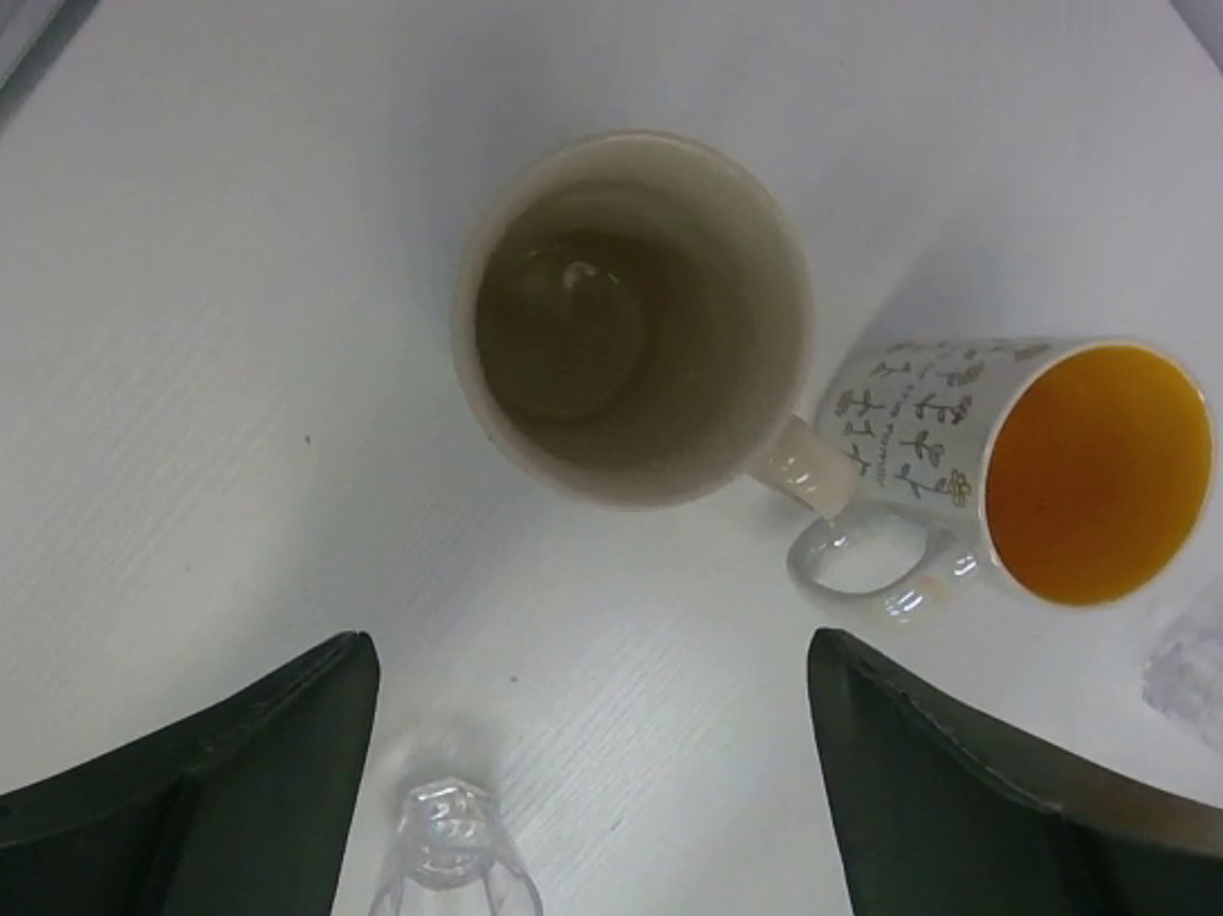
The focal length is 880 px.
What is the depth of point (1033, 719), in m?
0.432
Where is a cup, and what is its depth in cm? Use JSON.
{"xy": [633, 301], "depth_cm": 34.0}
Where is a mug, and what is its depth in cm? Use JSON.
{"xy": [1053, 461], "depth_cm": 31.9}
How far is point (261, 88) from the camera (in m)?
0.311
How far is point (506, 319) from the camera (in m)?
0.335
